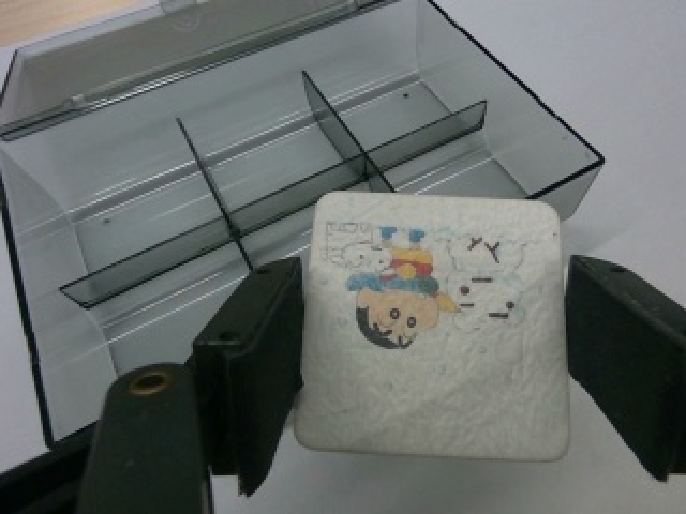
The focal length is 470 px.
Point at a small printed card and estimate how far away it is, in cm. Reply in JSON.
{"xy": [436, 350], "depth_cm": 8.9}
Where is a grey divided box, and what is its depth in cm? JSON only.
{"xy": [194, 114], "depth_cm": 20.5}
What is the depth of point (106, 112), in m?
0.18
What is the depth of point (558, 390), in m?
0.09
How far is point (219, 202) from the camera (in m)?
0.18
